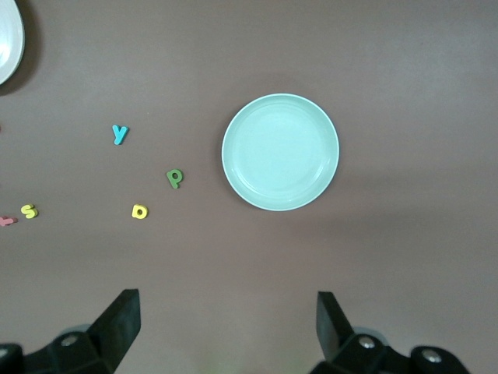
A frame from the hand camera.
- the plate @ <281, 142> separation from fingertips: 392 mm
